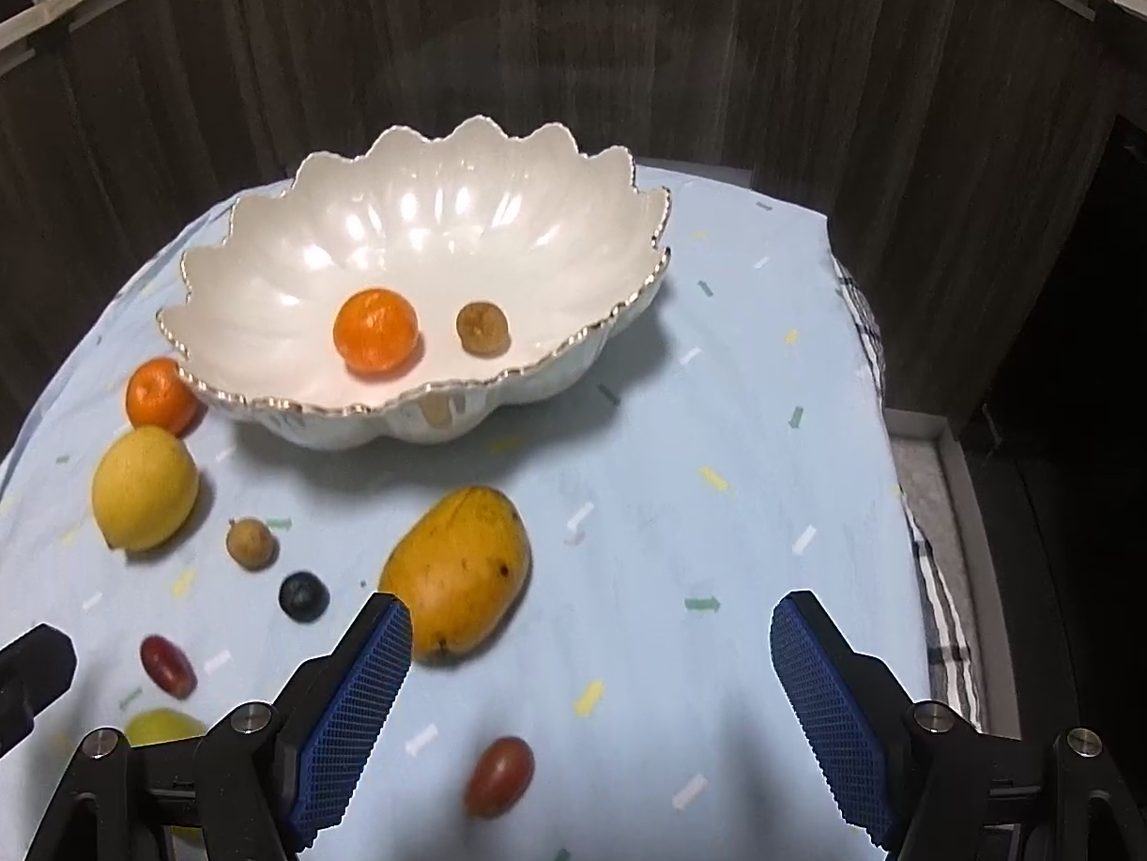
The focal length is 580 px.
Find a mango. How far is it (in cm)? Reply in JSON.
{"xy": [458, 573], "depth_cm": 19.3}
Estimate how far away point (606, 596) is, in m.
0.22
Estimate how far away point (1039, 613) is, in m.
0.54
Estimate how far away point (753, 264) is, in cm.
36.4
